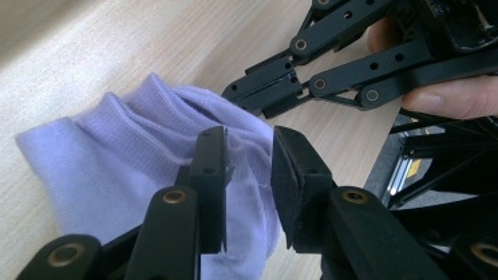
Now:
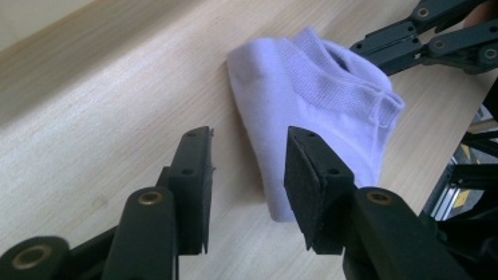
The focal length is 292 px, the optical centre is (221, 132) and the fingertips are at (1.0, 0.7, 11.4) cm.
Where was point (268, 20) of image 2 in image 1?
[130, 57]
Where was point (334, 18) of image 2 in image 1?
[215, 46]
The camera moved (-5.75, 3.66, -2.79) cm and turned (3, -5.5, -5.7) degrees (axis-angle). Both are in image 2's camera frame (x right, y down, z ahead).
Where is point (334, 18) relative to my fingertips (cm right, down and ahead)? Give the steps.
In image 1: (215, 46)
Lens distortion: small
Without the rotation = (215, 46) rotated by (-3, 5.5, 5.7) degrees = (251, 63)
Shift in x = 251 - 334 = -83 px
Pixels from centre = 251 - 221 = 30 px
Depth = (focal length × move right - pixels from centre × move ahead) / shift = (292 × (-5.75) - 30 × (-2.79)) / (-83) = (-1679 - (-83.7)) / (-83) = -1595.3 / (-83) = 19.2 cm
Right of the camera ≈ 7.5 cm
Down from the camera ≈ -7.7 cm
From the fingertips = (right, down, depth) - fingertips = (7.5, -7.7, 19.2) - (1.0, 0.7, 11.4) = (6.5, -8.4, 7.8) cm
Would the fingertips close on that exact spot? no
